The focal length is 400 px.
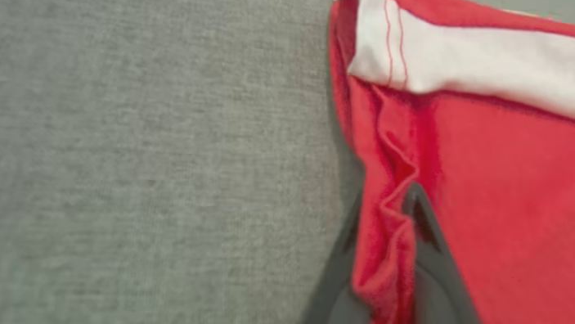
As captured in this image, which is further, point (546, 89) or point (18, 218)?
point (546, 89)

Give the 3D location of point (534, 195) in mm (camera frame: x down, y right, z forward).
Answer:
(9, 69, 101)

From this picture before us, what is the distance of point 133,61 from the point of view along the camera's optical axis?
11.8 cm

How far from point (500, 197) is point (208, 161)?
0.250ft

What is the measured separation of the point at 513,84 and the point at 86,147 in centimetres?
11.5

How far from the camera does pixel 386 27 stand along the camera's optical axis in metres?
0.11

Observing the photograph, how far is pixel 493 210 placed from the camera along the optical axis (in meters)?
0.10

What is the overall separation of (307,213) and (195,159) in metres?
0.03

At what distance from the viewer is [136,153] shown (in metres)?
0.10

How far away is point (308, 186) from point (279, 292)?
28 millimetres

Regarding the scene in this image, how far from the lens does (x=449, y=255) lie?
7.2cm

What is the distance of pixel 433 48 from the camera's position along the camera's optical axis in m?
0.11

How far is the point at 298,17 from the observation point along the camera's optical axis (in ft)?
0.48

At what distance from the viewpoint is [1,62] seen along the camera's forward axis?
11.1 cm

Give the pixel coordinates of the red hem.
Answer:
(388, 277)

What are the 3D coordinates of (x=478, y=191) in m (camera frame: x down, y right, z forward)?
(0.008, 0.051, 0.098)

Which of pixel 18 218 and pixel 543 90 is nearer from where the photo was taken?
pixel 18 218
